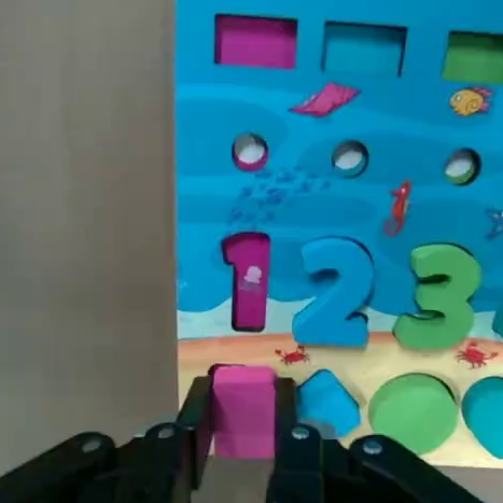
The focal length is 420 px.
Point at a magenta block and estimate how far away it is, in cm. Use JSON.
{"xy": [242, 388], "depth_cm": 14.2}
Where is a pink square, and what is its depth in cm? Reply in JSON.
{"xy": [248, 40], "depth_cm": 12.4}
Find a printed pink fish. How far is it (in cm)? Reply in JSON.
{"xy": [334, 96], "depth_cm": 12.9}
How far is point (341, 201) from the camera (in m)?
0.14
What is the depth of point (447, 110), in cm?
13.1
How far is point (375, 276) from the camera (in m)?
0.15
